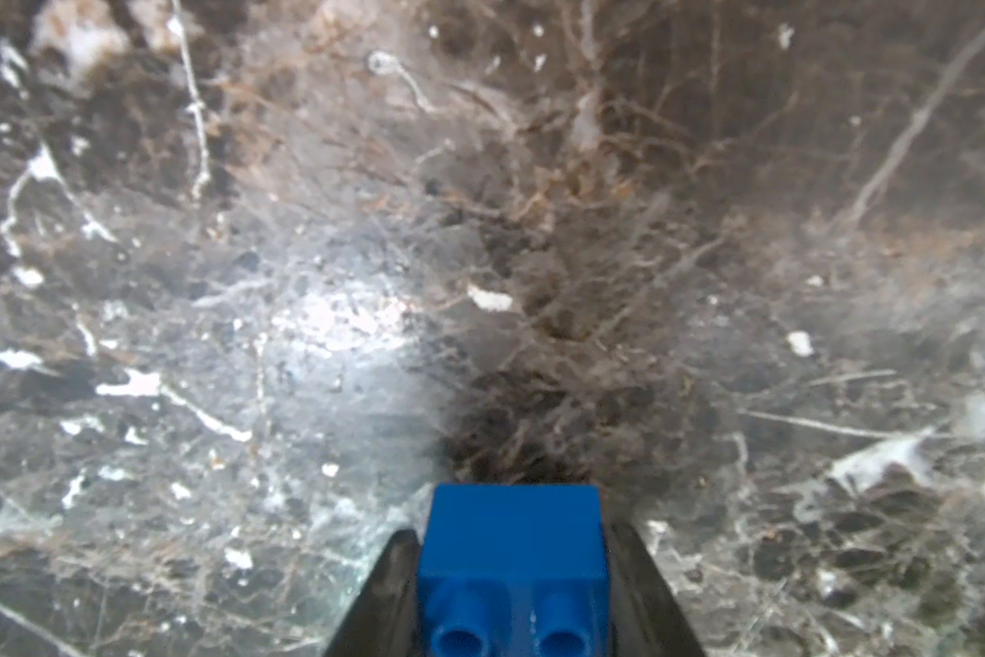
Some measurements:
| end effector tip to the small blue brick seen at (514, 573) distance | 1.2cm |
